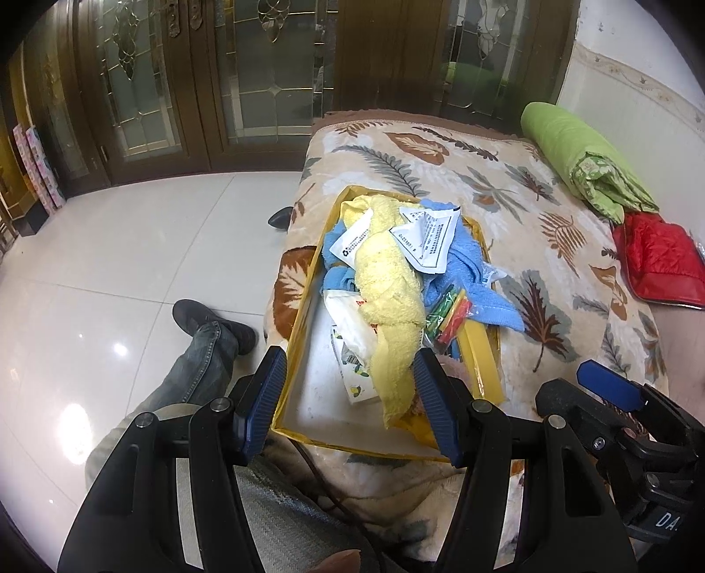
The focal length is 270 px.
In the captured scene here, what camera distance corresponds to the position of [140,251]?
0.869m

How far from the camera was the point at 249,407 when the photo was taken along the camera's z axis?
7.4 centimetres

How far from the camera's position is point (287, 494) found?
0.149 meters

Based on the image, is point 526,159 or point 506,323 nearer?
point 506,323

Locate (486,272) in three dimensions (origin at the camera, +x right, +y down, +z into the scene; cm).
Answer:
(14.0, -1.7, 25.3)

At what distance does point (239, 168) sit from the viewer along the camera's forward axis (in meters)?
1.178

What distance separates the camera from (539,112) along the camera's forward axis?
56.5cm

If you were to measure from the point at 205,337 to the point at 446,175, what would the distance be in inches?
22.99

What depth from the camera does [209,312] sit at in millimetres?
654

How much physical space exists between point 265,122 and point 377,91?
1.676 feet

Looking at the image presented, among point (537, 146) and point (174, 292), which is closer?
point (537, 146)

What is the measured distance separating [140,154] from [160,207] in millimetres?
456

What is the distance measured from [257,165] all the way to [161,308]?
2.672ft

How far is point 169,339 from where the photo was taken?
671 millimetres

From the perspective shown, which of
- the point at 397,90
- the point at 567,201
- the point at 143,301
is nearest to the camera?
the point at 567,201

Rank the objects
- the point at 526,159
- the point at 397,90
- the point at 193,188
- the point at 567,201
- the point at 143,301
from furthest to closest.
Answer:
the point at 193,188 > the point at 397,90 > the point at 143,301 > the point at 526,159 > the point at 567,201

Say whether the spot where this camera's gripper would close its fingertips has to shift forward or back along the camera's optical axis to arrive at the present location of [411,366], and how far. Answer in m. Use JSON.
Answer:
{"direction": "forward", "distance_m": 0.046}

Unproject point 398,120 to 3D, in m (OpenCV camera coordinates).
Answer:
(0.127, -0.433, 0.592)

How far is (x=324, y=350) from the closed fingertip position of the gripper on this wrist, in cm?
12.1

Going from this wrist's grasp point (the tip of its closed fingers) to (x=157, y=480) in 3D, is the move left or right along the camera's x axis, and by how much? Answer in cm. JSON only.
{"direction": "left", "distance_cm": 5.0}

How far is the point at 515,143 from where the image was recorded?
60.7 cm

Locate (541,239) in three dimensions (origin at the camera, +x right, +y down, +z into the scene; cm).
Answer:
(33.7, -8.7, 38.3)

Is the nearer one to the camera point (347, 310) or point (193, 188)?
point (347, 310)

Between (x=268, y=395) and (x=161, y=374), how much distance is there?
75.4 centimetres

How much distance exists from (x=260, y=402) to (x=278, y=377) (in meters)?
0.022

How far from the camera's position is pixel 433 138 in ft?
1.782

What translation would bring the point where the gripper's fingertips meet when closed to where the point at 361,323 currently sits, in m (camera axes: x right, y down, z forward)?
(0.010, -0.009, 0.070)
